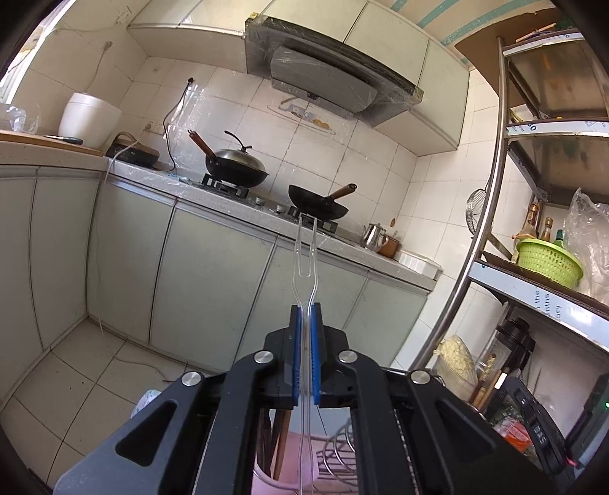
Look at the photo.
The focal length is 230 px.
(1) For my depth test, please say which of point [455, 343] and the range hood at [331, 76] is the farther object. Reply in plain English.
Solution: The more distant is the range hood at [331, 76].
(2) What's the range from the camera to point [203, 385]? A rough figure will do. Reply in plain English.
Solution: Point [203, 385] sits about 63 mm away.
(3) What's the distance to point [483, 321] from the camera position? A rough figure will do. Reply in plain English.
Solution: Around 677 mm.
(4) From where this photo was taken, how far away is point [377, 200]? A rough figure will do. Reply in plain English.
Solution: Somewhere near 1454 mm.
(5) how far away is point [123, 194] from the camera in this shot
A rough figure will do. Reply in plain English.
Solution: It's roughly 664 mm from the lens.
(6) What is the true 3D distance from point [423, 377] to the range hood at [331, 76]? A rough figure will do. Reply in plain English.
Solution: I'd say 1292 mm.
(7) Tell me whether point [423, 377] is closer to the camera than point [307, 87].
Solution: yes
(8) Checking: how far is point [123, 194] from point [377, 200]? A rough figure will do. Reply in plain English.
Solution: ~1402 mm
